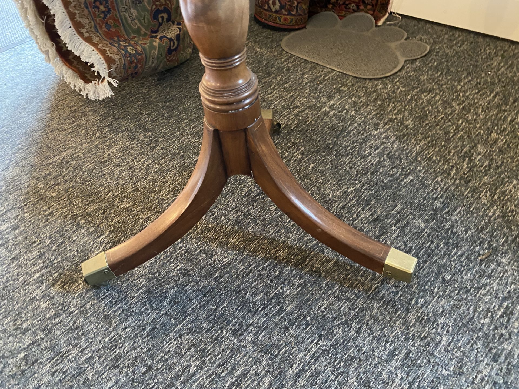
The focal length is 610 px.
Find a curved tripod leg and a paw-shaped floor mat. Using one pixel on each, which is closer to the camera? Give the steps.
Curved tripod leg: at (317, 214), depth ≈ 89.0 cm
Paw-shaped floor mat: at (354, 45), depth ≈ 143.1 cm
Depths: 89.0 < 143.1
Closer to the camera: curved tripod leg
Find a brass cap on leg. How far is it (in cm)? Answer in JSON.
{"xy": [97, 271], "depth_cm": 90.6}
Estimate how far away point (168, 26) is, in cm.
132.1
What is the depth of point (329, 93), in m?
1.28
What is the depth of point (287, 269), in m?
0.94
